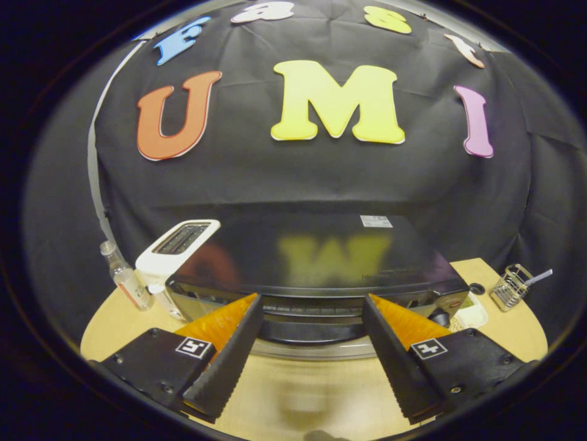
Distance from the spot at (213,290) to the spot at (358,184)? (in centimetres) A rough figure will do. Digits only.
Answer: 44
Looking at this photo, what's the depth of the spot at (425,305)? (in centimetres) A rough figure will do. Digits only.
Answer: 15
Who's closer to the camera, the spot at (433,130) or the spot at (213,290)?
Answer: spot at (213,290)
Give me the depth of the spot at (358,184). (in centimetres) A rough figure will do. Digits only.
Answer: 49
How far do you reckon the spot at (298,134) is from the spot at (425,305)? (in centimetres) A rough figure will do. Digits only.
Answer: 48
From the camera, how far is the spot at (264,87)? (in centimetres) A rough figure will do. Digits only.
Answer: 41
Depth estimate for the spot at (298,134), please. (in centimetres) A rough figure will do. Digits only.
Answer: 46
